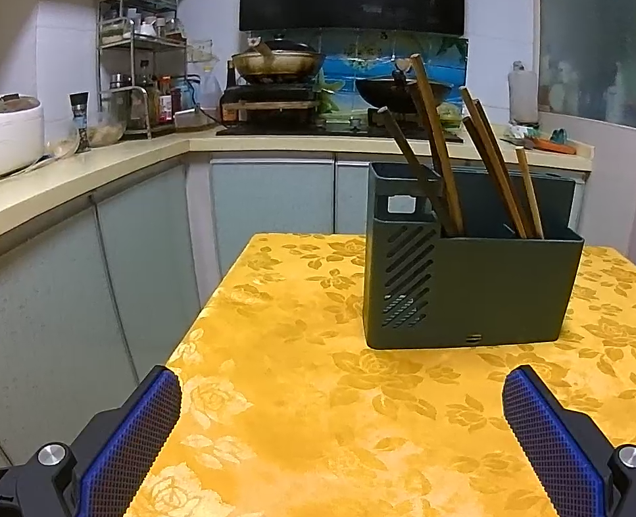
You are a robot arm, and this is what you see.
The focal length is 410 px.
How far is the spot at pixel <95, 75> away from the spot at pixel <232, 203>? (Unit: centimetres) Leave out the unit.
=> 68.8
Judging from the image, how far is the spot at pixel <449, 489> from the spot at pixel <172, 181>? (Unit: centimetres) Leave out the unit.
=> 104.4
Hey, which is nearer the camera, the spot at pixel <500, 314> or the spot at pixel <449, 489>?
=> spot at pixel <449, 489>
Quick sanity check: the spot at pixel <532, 88> more than 60 centimetres out from the camera? (Y/N)
=> Y
What's the distance from my viewpoint to the spot at pixel <601, 454>? (Unit: centimetres) Leave out the unit.
=> 6.2
